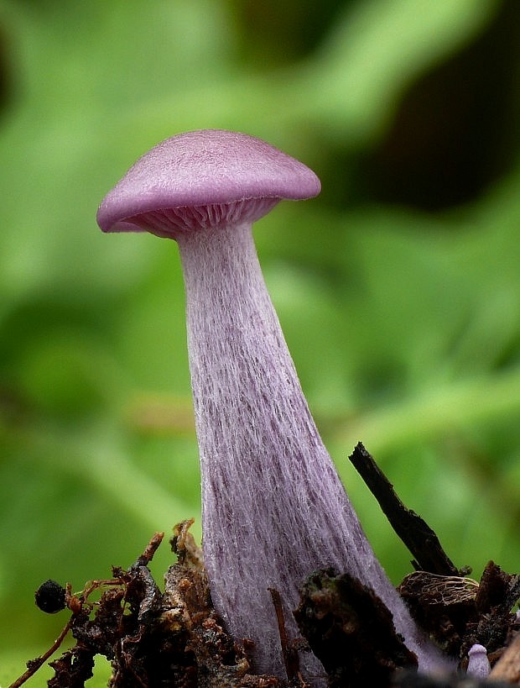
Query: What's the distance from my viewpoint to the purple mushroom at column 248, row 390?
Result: 13.9 cm
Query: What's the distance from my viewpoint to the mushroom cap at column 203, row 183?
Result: 12.6 cm
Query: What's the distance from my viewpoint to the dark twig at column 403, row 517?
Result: 14.0 cm
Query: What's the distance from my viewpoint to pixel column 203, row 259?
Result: 14.0 cm
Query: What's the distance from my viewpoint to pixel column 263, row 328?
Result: 14.1 cm
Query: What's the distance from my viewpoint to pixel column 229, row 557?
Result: 13.8 cm
